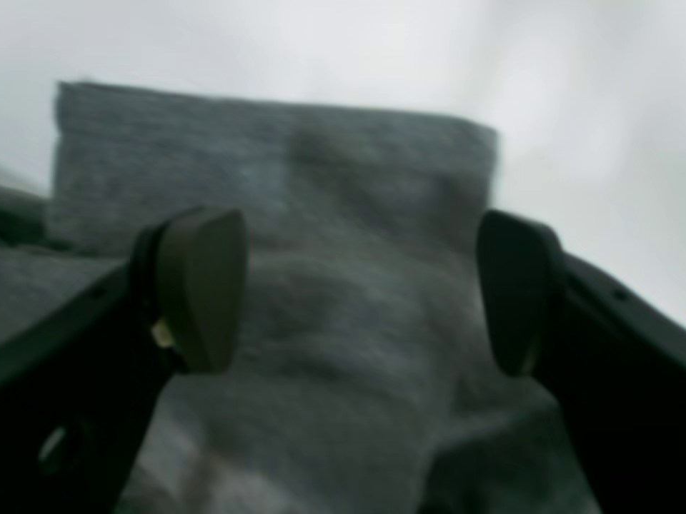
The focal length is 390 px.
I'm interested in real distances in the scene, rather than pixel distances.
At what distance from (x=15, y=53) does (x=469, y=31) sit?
0.209 meters

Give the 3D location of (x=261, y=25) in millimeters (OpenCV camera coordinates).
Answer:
(-32, -92, 157)

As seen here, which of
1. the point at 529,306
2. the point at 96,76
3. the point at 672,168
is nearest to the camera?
the point at 529,306

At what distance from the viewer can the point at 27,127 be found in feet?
0.630

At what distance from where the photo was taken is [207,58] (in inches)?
6.47

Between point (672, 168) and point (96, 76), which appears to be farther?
point (96, 76)

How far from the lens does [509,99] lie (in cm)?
13.6

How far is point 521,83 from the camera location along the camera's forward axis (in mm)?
134

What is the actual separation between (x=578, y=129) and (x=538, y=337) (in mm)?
91

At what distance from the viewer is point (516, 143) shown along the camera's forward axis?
13.6 cm

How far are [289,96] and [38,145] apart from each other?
12.9cm

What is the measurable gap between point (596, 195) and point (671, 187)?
23mm

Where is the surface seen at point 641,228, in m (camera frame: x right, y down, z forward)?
(0.101, -0.010, 0.127)

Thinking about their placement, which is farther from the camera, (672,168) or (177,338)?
(672,168)

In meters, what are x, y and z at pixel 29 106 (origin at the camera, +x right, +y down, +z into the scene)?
(-0.149, -0.071, 0.191)

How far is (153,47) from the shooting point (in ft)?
0.560

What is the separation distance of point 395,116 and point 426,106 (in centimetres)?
1.6

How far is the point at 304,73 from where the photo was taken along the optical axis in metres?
0.154

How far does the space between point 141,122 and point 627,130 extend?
171mm

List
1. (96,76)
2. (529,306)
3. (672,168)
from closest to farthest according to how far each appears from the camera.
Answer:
1. (529,306)
2. (672,168)
3. (96,76)

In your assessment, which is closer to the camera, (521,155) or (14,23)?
(521,155)

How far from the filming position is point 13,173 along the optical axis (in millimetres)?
196

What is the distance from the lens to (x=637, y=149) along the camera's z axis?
0.413ft
